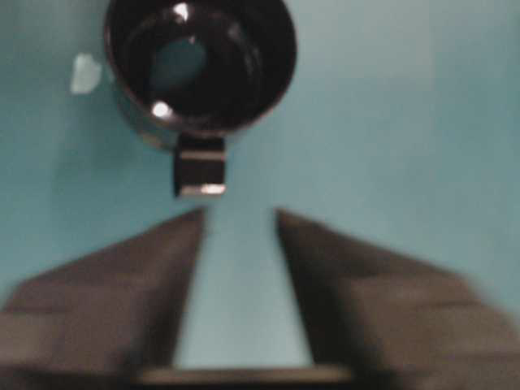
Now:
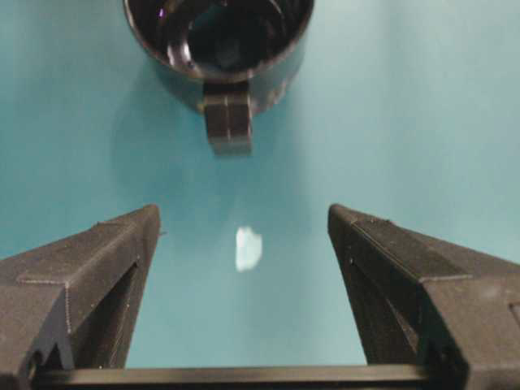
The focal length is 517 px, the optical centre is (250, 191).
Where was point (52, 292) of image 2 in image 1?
on the gripper
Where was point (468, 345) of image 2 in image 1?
on the gripper
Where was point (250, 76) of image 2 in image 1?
moved
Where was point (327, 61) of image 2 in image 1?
out of view
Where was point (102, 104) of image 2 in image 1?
out of view
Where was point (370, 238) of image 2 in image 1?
on the gripper
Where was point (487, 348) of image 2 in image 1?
on the gripper
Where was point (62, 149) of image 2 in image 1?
out of view
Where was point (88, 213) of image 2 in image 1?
out of view
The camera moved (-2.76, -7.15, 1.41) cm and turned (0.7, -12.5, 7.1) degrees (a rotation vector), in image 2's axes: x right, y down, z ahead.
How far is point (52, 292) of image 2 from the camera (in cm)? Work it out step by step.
In image 1: it moves with the camera, so can't triangulate
Depth by eye ~ 9.1 cm
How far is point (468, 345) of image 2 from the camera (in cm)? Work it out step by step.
In image 1: it moves with the camera, so can't triangulate
Depth by eye ~ 8.3 cm
